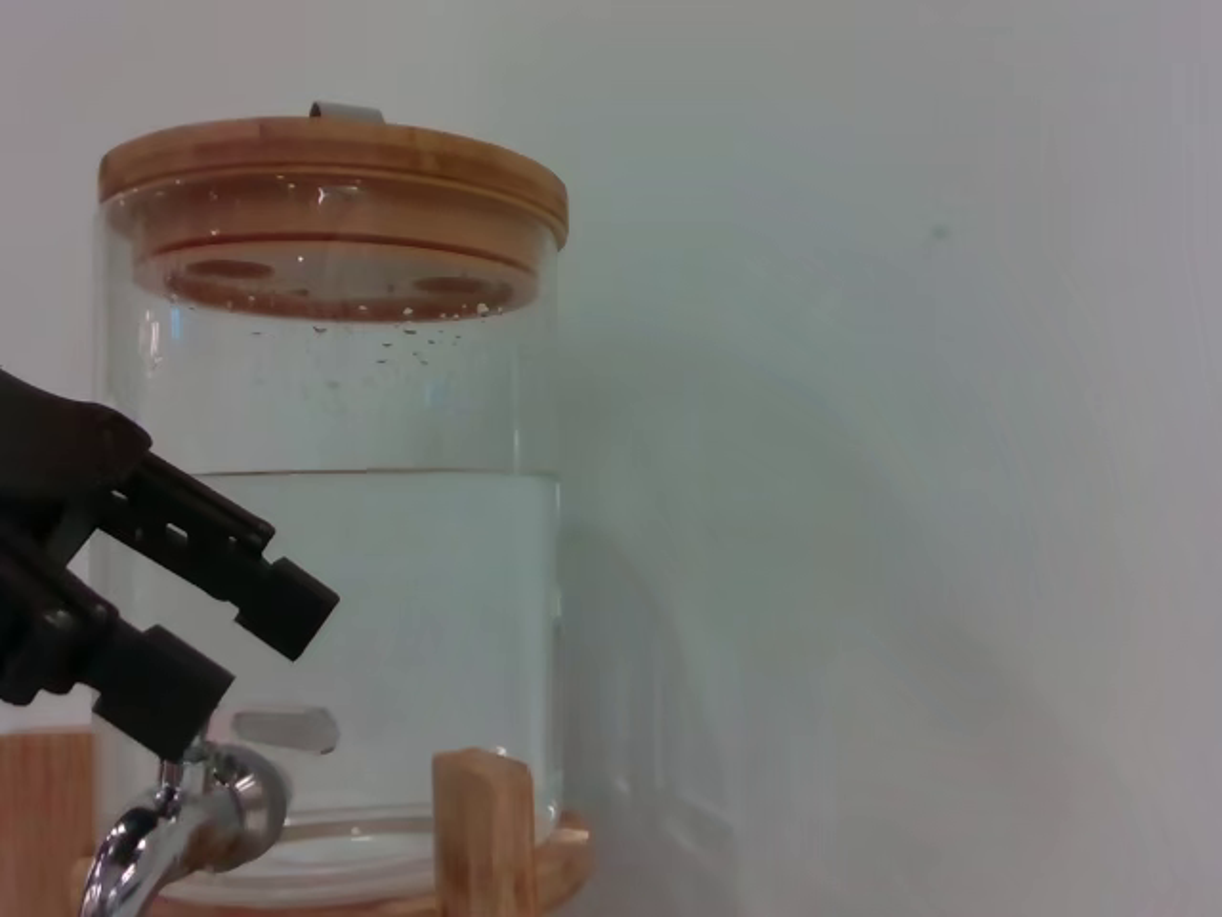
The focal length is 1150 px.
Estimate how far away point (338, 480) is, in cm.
33.2
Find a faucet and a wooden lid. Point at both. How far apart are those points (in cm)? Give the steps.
Faucet: at (218, 807), depth ≈ 30.8 cm
Wooden lid: at (256, 144), depth ≈ 32.2 cm
Gap in the image plane ≈ 17.9 cm
Depth gap = 32.2 − 30.8 = 1.4 cm
Total distance = √(gap in the image plane² + depth gap²) = √(17.9² + 1.4²) = 18.0 cm
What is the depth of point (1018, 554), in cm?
39.8
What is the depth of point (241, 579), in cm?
28.0
